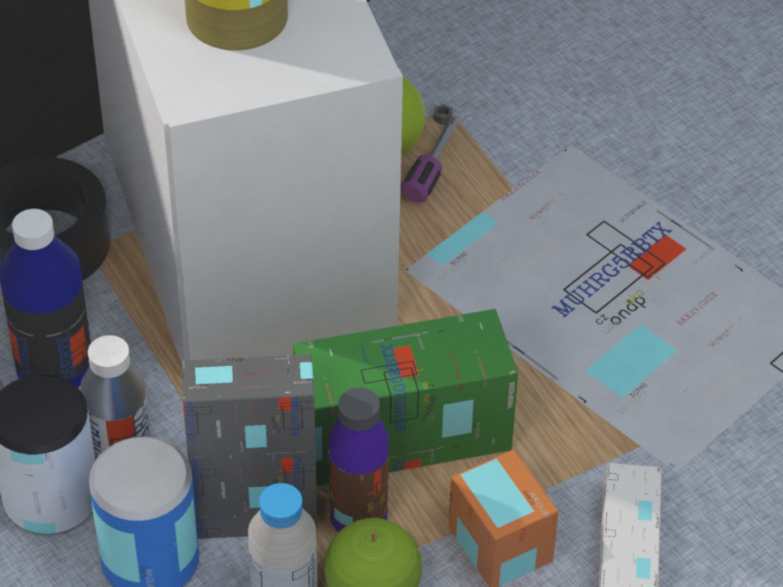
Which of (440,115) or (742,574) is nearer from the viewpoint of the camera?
(742,574)

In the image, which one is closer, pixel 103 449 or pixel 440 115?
pixel 103 449

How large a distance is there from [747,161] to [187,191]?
57.2 centimetres

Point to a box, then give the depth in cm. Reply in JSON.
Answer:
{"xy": [421, 387], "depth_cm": 172.2}

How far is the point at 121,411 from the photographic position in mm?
1718

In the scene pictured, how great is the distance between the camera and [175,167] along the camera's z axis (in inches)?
65.44

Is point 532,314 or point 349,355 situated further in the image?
point 532,314

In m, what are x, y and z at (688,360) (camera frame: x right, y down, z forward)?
(0.242, 0.054, 1.869)

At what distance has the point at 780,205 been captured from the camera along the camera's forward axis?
198.4 cm

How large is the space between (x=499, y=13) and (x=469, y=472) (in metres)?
0.58

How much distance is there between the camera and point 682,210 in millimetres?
1979

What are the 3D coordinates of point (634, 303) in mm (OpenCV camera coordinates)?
(202, 8, 1909)

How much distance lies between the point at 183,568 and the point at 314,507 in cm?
10.9

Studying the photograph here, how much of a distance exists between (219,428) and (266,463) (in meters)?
0.06

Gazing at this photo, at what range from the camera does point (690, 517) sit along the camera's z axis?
1.77 m

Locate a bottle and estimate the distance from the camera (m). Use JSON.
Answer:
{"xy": [282, 540], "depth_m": 1.626}

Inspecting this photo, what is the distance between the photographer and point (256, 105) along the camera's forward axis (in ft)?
5.40

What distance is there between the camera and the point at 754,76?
2.09 m

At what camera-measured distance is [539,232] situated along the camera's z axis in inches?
77.13
